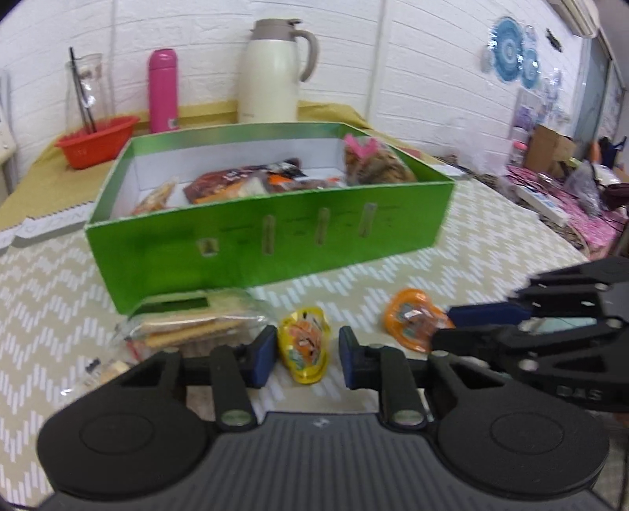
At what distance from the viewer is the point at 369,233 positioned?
0.219 metres

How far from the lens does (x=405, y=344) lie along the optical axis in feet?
0.568

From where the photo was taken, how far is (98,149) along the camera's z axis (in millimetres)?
363

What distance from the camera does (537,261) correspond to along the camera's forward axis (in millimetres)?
283

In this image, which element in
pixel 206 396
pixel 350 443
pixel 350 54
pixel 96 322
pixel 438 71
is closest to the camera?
pixel 350 443

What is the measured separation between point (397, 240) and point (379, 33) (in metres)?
0.720

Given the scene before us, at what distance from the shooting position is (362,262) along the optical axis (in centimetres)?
23.8

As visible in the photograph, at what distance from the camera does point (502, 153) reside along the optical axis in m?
1.147

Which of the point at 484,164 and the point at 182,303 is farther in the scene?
the point at 484,164

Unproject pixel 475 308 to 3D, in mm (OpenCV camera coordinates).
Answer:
(97, 31, 169)

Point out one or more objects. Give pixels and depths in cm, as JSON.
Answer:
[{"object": "orange cup", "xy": [413, 322], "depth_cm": 17.5}, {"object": "green box", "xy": [271, 240], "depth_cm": 18.3}, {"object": "table", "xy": [452, 275], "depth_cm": 24.0}, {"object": "yellow jelly cup", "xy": [304, 350], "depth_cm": 14.5}]

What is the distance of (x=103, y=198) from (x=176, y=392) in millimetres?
160

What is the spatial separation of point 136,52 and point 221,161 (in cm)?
43.0

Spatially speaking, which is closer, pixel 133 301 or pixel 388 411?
pixel 388 411

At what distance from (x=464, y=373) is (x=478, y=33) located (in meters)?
1.188

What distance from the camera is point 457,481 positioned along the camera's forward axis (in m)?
0.037

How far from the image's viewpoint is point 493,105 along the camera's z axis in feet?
3.117

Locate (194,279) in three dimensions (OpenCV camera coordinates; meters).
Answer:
(-0.082, 0.012, 0.174)
